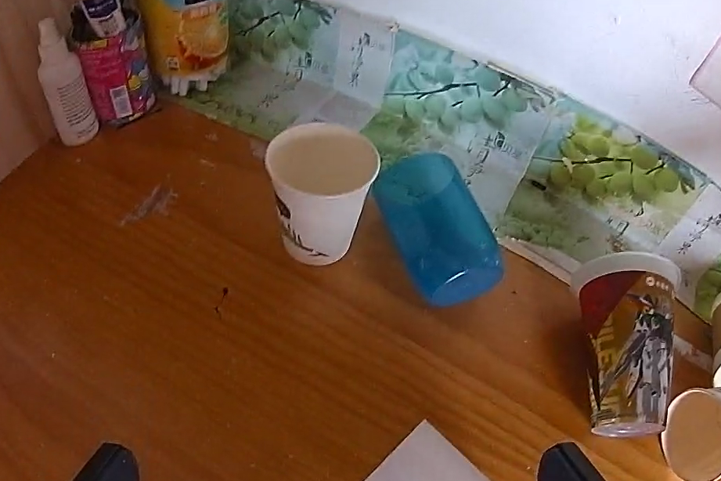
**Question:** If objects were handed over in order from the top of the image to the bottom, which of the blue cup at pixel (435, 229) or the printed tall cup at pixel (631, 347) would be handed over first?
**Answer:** The blue cup

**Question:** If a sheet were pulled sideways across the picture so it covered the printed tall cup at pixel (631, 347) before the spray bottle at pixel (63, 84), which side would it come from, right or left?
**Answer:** Right

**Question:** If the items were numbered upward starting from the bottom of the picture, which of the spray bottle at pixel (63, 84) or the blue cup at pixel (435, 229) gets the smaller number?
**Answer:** The blue cup

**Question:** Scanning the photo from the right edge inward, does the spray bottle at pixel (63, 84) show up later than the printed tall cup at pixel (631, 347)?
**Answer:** Yes

